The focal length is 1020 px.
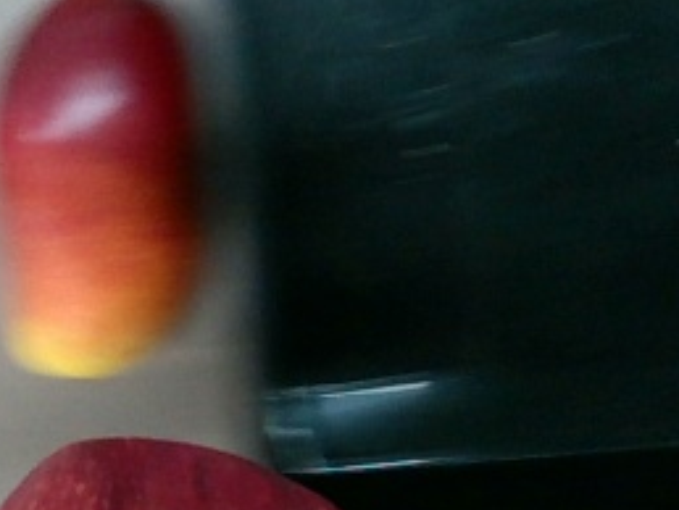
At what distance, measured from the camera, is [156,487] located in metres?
0.143

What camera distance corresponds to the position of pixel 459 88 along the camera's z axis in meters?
0.338

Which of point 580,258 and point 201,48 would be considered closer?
point 201,48

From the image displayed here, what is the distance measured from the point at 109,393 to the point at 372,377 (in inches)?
3.65

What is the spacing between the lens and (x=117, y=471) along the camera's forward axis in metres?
0.147

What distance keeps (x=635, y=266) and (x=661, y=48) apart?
0.242 feet

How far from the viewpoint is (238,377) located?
0.357 metres

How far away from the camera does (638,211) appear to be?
35.8 centimetres

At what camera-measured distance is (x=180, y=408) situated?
0.358 meters

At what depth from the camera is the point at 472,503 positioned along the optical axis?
35.6cm

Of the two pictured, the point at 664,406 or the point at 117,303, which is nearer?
the point at 117,303

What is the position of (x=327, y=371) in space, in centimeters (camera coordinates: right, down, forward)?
(-0.5, 4.1, 35.9)

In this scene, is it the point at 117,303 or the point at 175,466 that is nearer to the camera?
the point at 175,466

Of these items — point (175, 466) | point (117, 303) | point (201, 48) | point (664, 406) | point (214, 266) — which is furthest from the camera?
point (664, 406)

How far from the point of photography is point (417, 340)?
360 millimetres

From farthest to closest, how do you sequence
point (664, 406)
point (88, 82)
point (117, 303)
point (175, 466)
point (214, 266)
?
point (664, 406)
point (214, 266)
point (117, 303)
point (88, 82)
point (175, 466)

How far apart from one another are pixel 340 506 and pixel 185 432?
0.060 meters

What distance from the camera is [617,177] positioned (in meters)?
0.353

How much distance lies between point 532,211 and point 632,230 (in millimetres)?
35

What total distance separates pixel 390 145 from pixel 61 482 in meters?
0.215

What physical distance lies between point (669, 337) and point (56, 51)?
23.2 cm

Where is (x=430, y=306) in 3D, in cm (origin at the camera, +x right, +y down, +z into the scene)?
(3.0, 1.8, 35.8)

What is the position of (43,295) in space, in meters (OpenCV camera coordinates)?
(-0.086, 0.012, 0.290)
